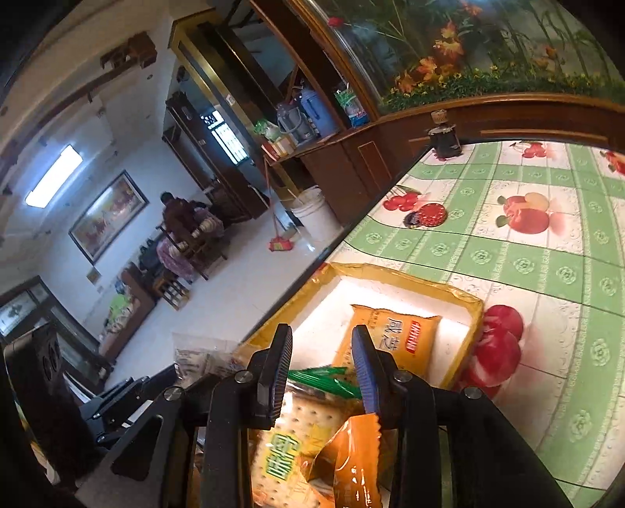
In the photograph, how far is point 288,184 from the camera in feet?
6.638

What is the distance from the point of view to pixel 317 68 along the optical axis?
1.057 metres

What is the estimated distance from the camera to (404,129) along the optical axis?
102.5 centimetres

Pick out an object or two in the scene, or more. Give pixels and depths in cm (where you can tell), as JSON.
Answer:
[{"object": "green-sealed cracker pack", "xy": [308, 422], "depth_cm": 11.3}, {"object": "box", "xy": [410, 273]}, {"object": "yellow-orange cracker bag", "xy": [394, 336], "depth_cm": 17.2}]

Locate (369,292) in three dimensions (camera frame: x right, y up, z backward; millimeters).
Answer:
(53, -24, -250)

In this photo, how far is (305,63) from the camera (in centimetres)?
101.3

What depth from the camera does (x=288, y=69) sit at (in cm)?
333.7

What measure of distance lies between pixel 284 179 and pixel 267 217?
1.395 m

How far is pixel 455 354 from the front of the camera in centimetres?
15.4

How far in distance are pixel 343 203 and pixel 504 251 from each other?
1491mm

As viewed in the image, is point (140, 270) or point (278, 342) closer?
point (278, 342)

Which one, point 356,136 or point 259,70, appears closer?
point 356,136

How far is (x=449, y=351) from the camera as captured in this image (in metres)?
0.159

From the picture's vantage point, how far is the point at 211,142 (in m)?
2.965

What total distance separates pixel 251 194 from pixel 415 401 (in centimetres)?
379.4

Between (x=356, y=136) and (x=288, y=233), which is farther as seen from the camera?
(x=288, y=233)

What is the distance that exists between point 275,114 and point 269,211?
1847mm

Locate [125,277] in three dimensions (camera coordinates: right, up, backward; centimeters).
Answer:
(-338.9, -13.9, -320.7)
